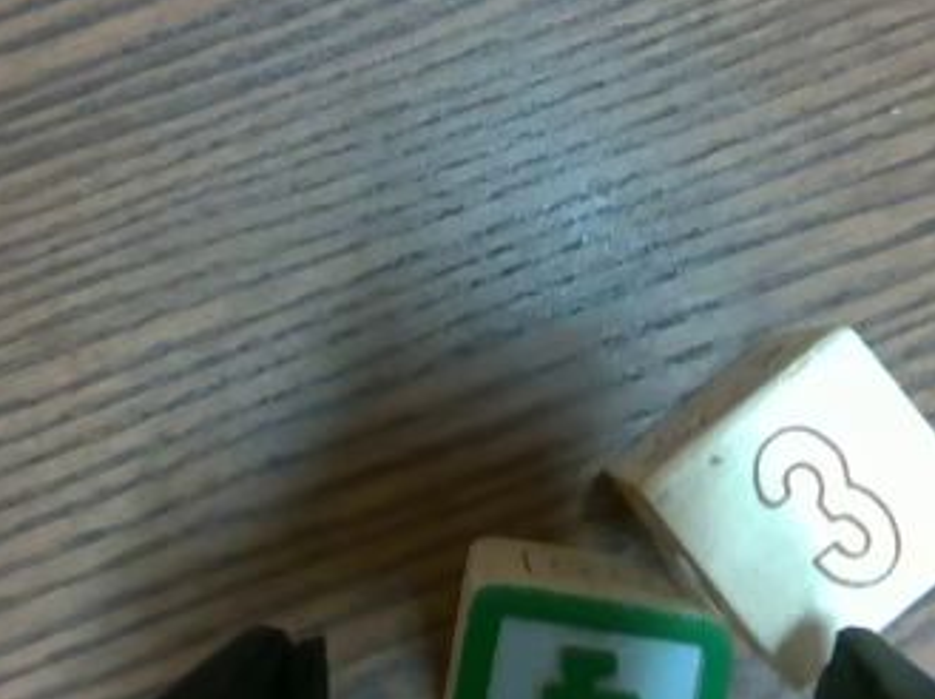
How far is the pale block located at (800,490) from where the picture was taken? Answer: From the lens, the pale block located at (800,490) is about 102 mm away.
In the eye-in-hand camera, how far vertically is the pale block located at (800,490) from the gripper's approach line? Answer: The TCP, moving up or down in the tool frame to center on the pale block located at (800,490), needs to go 14 mm up.
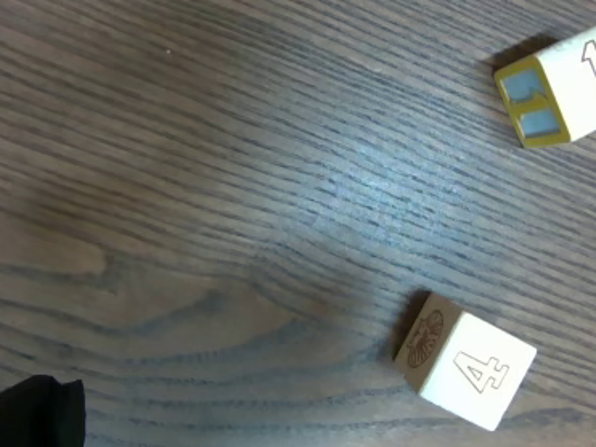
How far is the pale block located at (465,360) from where the picture was taken? Answer: From the lens, the pale block located at (465,360) is about 162 mm away.
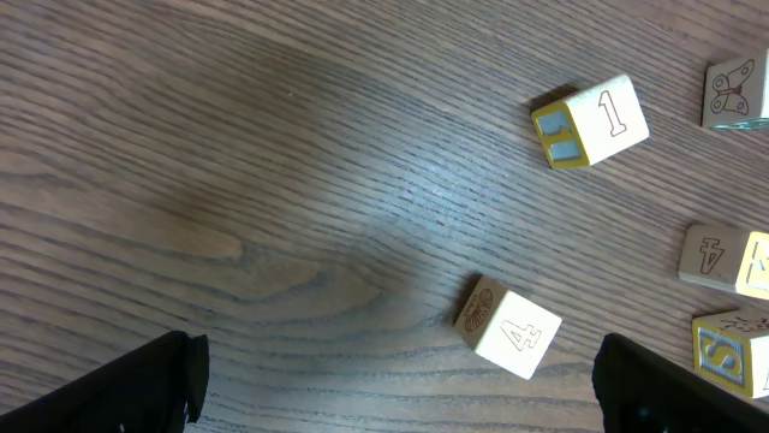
How far is the pale block located at (506,326) from where the picture was taken? Answer: From the lens, the pale block located at (506,326) is about 162 mm away.
